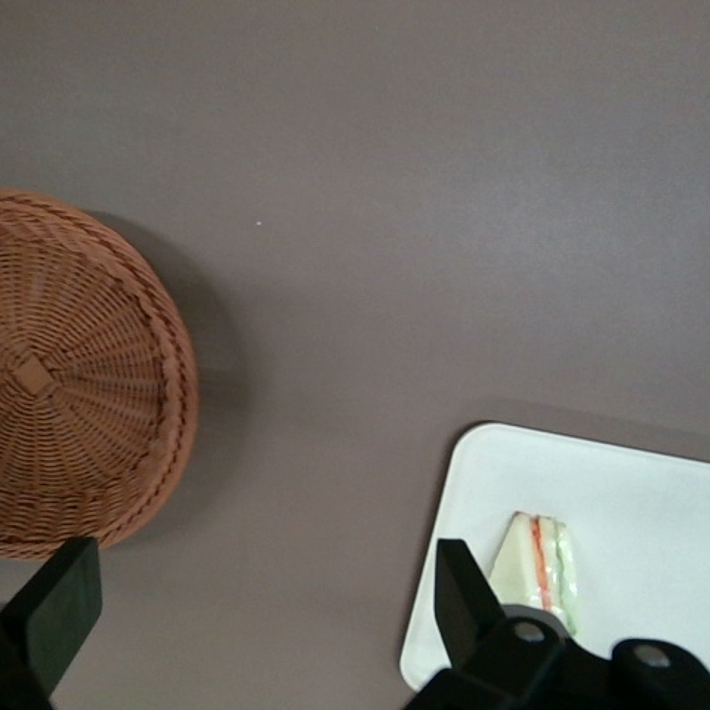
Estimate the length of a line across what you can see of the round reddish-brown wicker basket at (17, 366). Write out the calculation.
True size ≈ 28.6 cm
Edges: (17, 191), (17, 556)
Size in pixels = 556 − 191 = 365 px
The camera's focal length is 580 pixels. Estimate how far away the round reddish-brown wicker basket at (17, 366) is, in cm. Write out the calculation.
Depth = focal length × true size ÷ size in pixels = 580 × 28.6 ÷ 365 = 45.4 cm
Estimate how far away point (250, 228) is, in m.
0.45
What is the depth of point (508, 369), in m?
0.46
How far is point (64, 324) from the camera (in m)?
0.46
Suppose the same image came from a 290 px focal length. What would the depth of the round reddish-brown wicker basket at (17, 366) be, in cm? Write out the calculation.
Depth = focal length × true size ÷ size in pixels = 290 × 28.6 ÷ 365 = 22.7 cm
